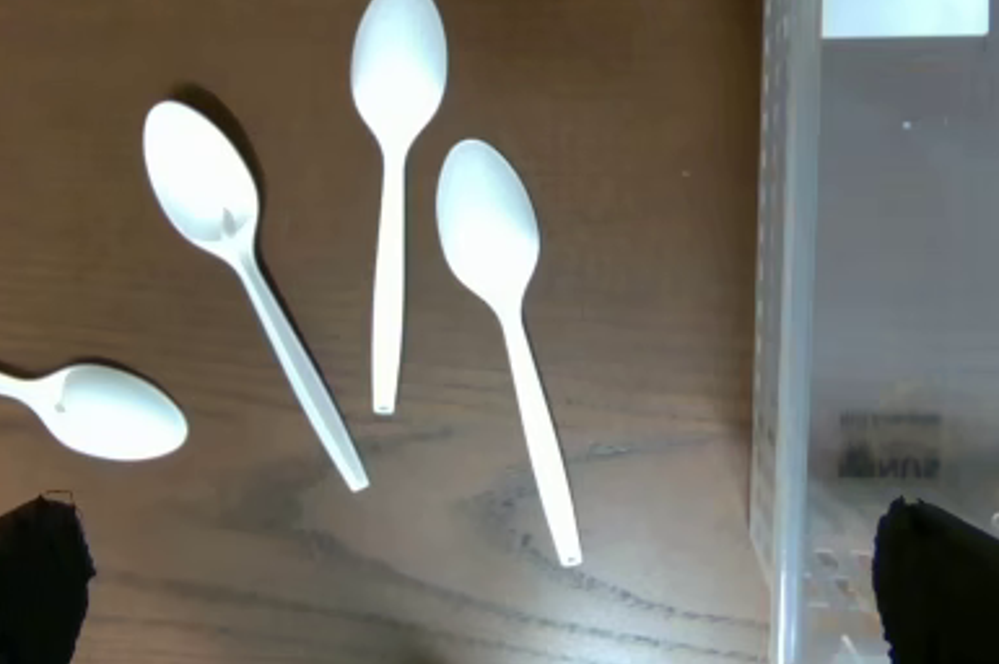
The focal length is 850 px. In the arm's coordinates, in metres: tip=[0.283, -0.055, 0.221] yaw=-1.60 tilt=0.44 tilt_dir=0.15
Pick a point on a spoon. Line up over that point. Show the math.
Spoon: pixel (483, 208)
Going straight down, the gripper lands at: (516, 327)
Gap right in the picture ≈ -0.012 m
Gap up in the picture ≈ 0.045 m
Picture right, in the arm's axes = (cos(yaw), sin(yaw)) = (cos(-1.60), sin(-1.60)) = (-0.029, -1.000)
Picture up, in the arm's axes = (-sin(yaw), cos(yaw)) = (1.000, -0.029)
Move = gap right × picture right + gap up × picture up = -0.012 × (-0.029, -1.000) + 0.045 × (1.000, -0.029) = (0.045, 0.011) m
Target = tip + move = (0.283, -0.055) + (0.045, 0.011) = (0.328, -0.044) m
Distance to move = √(0.045² + 0.011²) = 0.046 m
Lined up before moving (within 0.02 m)? 0.046 ≥ 0.02, so no
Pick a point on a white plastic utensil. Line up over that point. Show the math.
White plastic utensil: pixel (201, 180)
Going straight down, the gripper lands at: (516, 327)
Gap right in the picture ≈ -0.122 m
Gap up in the picture ≈ 0.054 m
Picture right, in the arm's axes = (cos(yaw), sin(yaw)) = (cos(-1.60), sin(-1.60)) = (-0.029, -1.000)
Picture up, in the arm's axes = (-sin(yaw), cos(yaw)) = (1.000, -0.029)
Move = gap right × picture right + gap up × picture up = -0.122 × (-0.029, -1.000) + 0.054 × (1.000, -0.029) = (0.058, 0.120) m
Target = tip + move = (0.283, -0.055) + (0.058, 0.120) = (0.341, 0.065) m
Distance to move = √(0.058² + 0.120²) = 0.133 m
Lined up before moving (within 0.02 m)? 0.133 ≥ 0.02, so no
